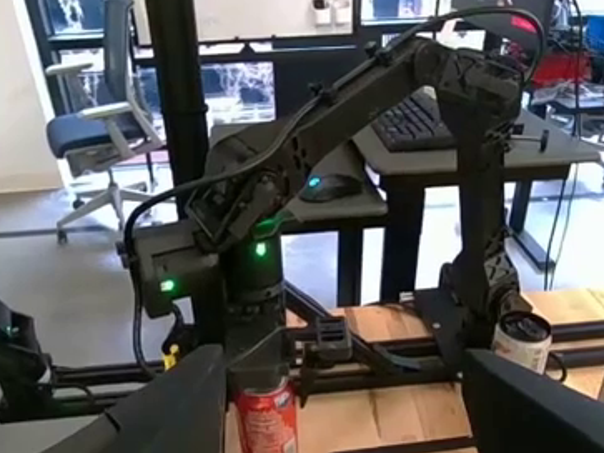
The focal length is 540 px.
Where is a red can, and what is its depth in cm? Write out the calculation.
Location: (267, 408)
Opposite edges: (240, 432), (295, 425)
Apparent size = √((295 − 240)² + (432 − 425)²) = 55 px
Real size ≈ 5.8 cm
Depth = focal length × real size ÷ apparent size = 540 × 5.8 ÷ 55 = 56.9 cm
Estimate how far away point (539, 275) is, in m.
2.538
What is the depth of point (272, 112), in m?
3.440
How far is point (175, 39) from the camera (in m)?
0.481
